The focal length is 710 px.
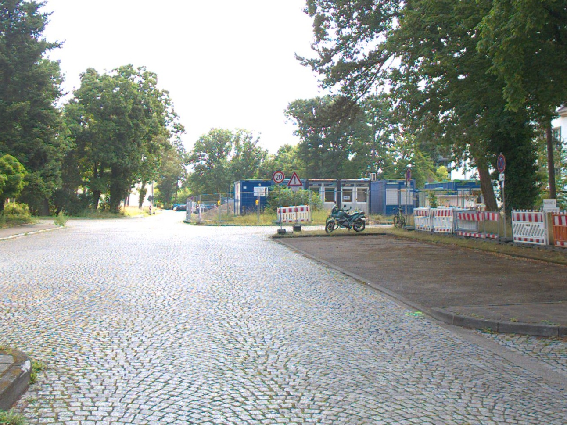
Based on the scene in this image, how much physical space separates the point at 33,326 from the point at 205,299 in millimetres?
3452

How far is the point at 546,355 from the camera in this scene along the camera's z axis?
816cm

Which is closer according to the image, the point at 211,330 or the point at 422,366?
the point at 422,366

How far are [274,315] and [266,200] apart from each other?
42029 millimetres

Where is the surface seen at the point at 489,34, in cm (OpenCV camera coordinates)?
(414, -341, 1446)

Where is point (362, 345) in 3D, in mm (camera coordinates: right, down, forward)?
(886, 1437, 8106)

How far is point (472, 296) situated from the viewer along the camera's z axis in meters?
12.4

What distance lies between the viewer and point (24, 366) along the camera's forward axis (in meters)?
5.69

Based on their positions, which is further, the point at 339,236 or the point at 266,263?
the point at 339,236

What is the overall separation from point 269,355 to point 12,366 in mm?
2667

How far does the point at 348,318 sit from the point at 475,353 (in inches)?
102

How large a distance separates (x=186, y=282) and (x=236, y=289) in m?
1.36

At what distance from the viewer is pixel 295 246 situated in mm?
27135

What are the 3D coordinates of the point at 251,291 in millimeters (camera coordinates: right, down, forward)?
(-585, 1353, 12739)

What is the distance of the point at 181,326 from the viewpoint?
891 cm

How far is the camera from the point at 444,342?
8.63 m

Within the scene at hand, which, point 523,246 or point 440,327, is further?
point 523,246

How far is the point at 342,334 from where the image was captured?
8.93 meters

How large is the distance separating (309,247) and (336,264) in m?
7.55

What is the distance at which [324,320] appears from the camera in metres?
9.93

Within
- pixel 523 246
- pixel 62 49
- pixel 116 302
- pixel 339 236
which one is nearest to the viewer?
pixel 116 302

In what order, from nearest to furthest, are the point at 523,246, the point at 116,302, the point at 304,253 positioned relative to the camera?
the point at 116,302 → the point at 523,246 → the point at 304,253

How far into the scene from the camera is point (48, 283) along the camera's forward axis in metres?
13.0
